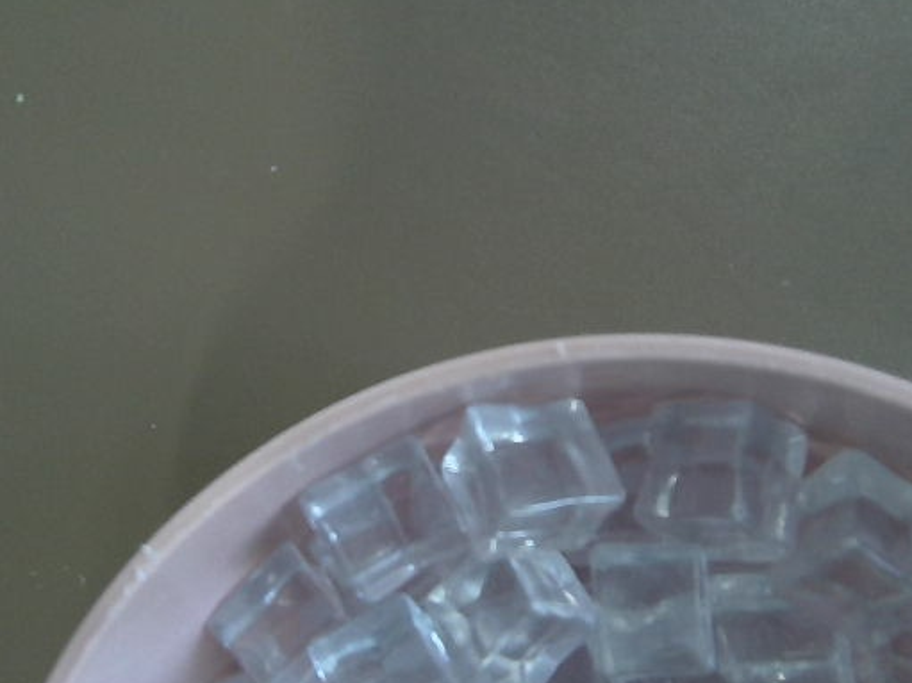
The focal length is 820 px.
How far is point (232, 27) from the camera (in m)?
0.226
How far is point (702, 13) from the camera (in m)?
0.214
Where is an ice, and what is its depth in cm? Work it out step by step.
Pixel: (532, 475)
Edges: (447, 481), (614, 471)
Apparent size = sqrt((614 - 447)^2 + (481 - 471)^2) = 167 px
Physical size: about 3.0 cm
Distance from the camera = focal length * physical size / apparent size = 820 * 3.0 / 167 = 14.7 cm
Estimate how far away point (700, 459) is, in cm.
14.5
